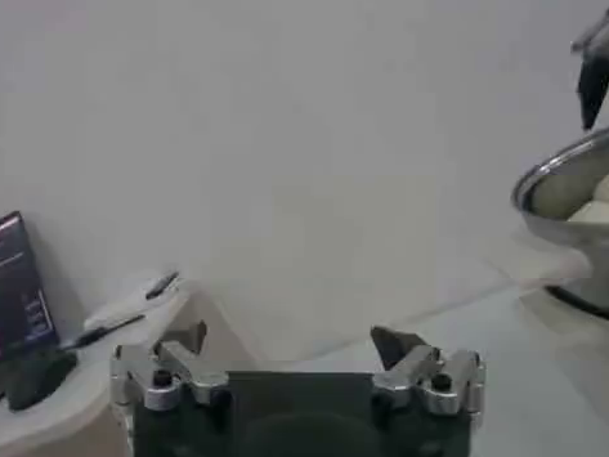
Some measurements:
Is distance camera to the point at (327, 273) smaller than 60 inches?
Yep
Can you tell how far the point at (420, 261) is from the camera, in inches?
27.4
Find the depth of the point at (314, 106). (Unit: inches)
25.5
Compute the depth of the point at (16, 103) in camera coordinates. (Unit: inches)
27.0
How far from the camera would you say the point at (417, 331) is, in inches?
27.0
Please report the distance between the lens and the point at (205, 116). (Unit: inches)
26.2
